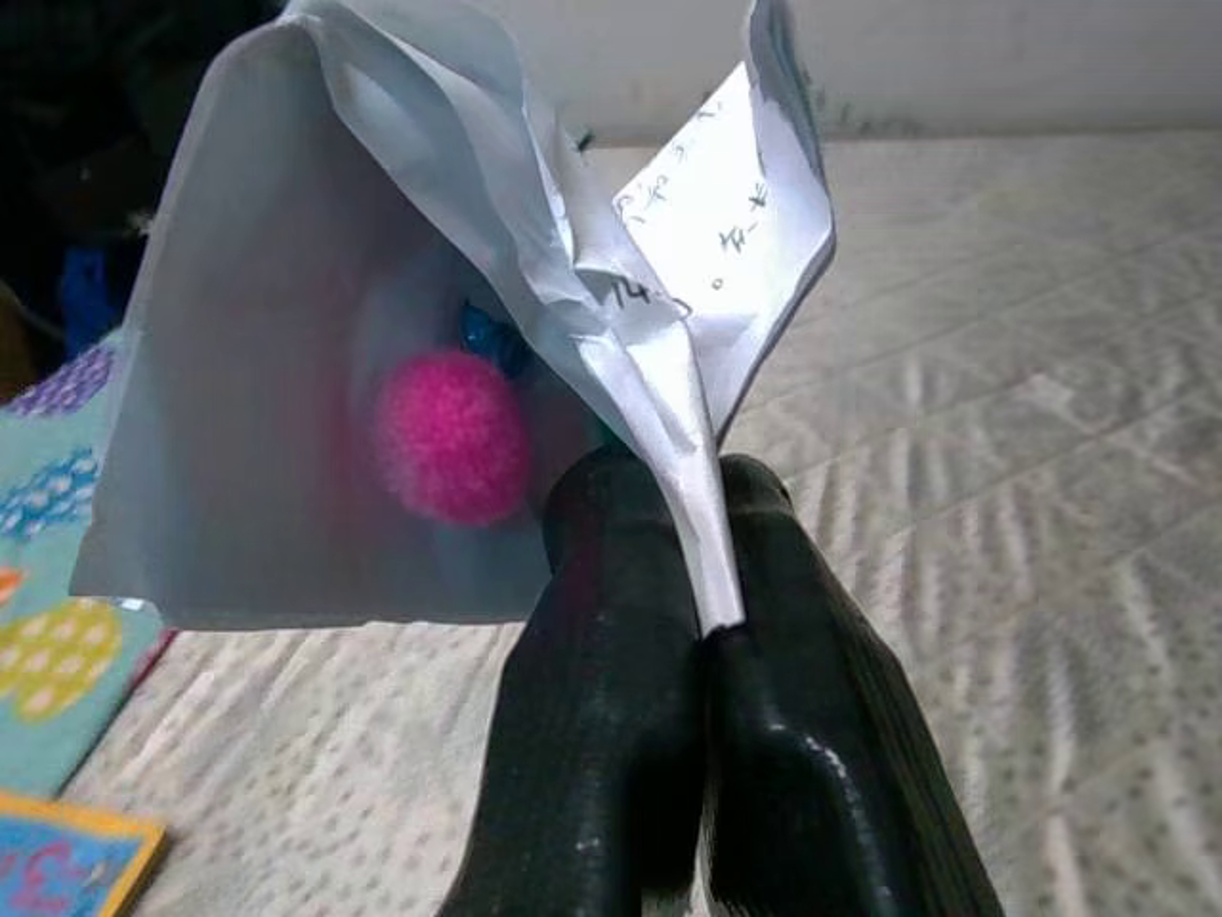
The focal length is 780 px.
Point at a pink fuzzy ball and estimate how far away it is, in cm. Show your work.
Location: (451, 447)
Edge pixels: (451, 352), (451, 522)
Size in pixels = 522 - 352 = 170 px
Actual size: about 2.2 cm
Depth = focal length * actual size / size in pixels = 780 * 2.2 / 170 = 10.1 cm
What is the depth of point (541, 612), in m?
0.067
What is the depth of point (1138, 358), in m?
0.689
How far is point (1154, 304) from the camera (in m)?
0.748
